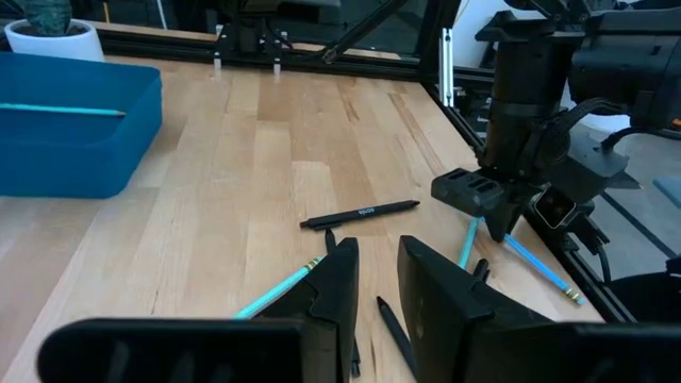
quick one: does the blue tray at pixel x=106, y=160 move right or left to get to the black pen at pixel x=362, y=216?
right
Moving 400 millimetres along the pointing direction, do the gripper's fingertips undershoot the blue tray at pixel x=106, y=160? Return a boolean.
False
With a forward move of 100 millimetres, do the fingertips end up beyond where they'd be level with the black pen at pixel x=362, y=216? Return a boolean.
False
